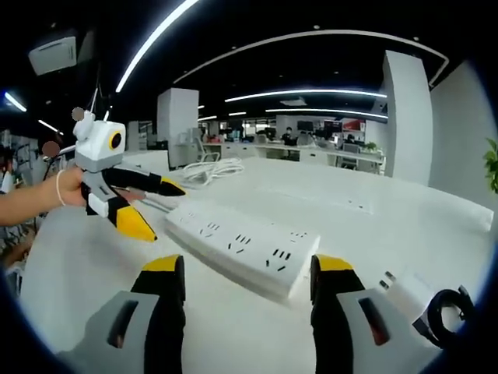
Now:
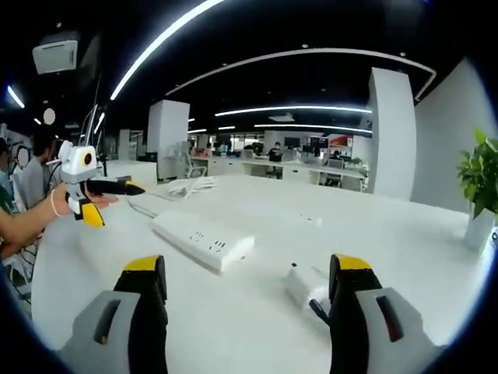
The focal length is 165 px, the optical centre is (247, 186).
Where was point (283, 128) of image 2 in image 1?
[295, 113]
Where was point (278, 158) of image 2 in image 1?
[293, 142]
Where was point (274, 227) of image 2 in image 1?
[328, 218]
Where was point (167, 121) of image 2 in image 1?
[176, 109]
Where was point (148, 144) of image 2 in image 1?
[158, 133]
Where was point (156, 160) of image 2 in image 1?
[166, 148]
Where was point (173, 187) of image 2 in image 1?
[189, 172]
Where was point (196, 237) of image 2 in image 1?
[238, 243]
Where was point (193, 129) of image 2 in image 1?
[203, 117]
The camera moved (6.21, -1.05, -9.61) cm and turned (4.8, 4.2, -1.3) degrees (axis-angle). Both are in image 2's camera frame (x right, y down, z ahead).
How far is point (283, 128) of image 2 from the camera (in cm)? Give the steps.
Match in image 1: (295, 113)
Lens distortion: too large to triangulate
Depth ≈ 502.6 cm
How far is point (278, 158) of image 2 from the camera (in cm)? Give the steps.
Match in image 1: (293, 142)
Lens distortion: small
Without the rotation = (293, 142) rotated by (-4.8, -4.2, 1.3) degrees = (280, 158)
Shift in x = 280 - 278 = 2 px, too small to triangulate
Depth ≈ 323.9 cm
